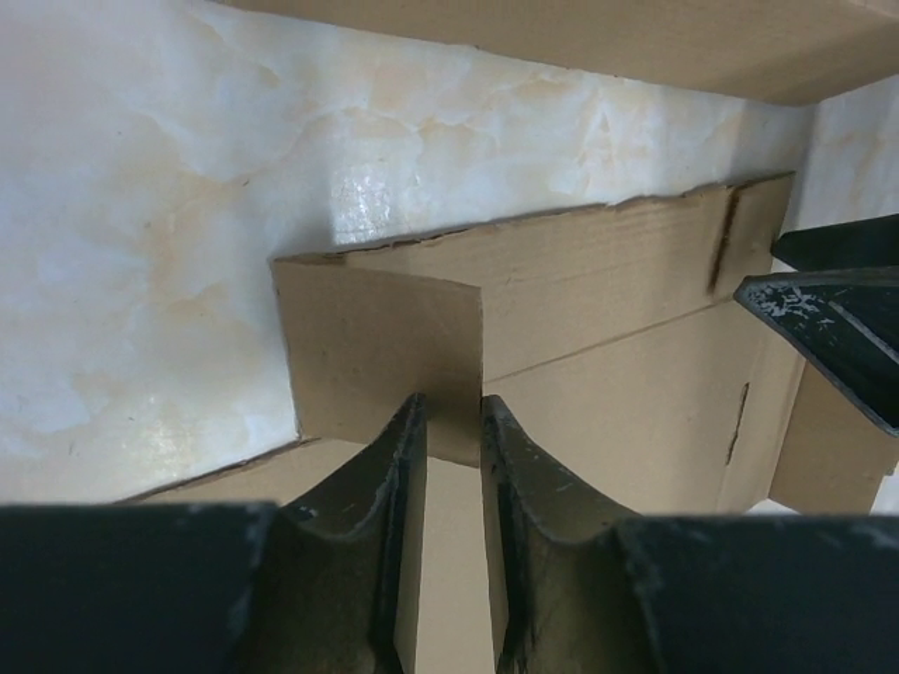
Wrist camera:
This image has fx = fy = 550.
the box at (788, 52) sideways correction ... Right: 103 mm
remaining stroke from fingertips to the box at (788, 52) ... 100 mm
